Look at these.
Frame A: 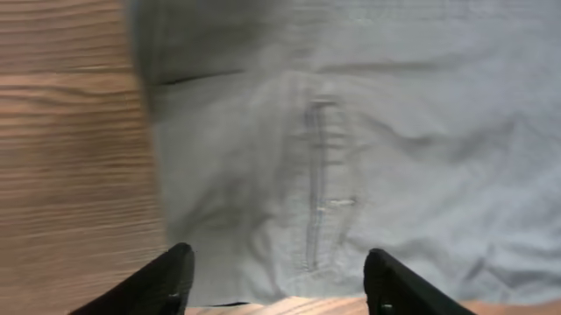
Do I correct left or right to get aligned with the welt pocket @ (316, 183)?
right
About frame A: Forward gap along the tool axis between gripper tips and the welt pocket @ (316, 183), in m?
approx. 0.110 metres
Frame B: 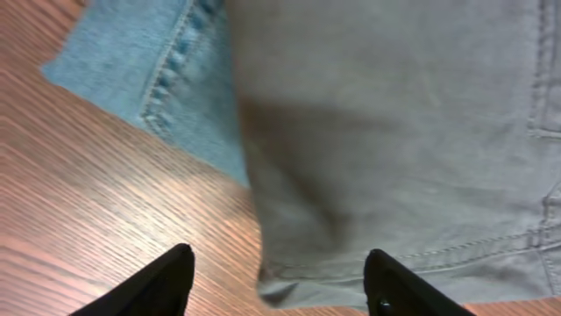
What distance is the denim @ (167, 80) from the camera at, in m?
approx. 0.159 metres
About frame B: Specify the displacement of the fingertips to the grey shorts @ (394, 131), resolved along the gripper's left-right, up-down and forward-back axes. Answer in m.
right: 0.075 metres, up: 0.006 metres and forward: 0.105 metres
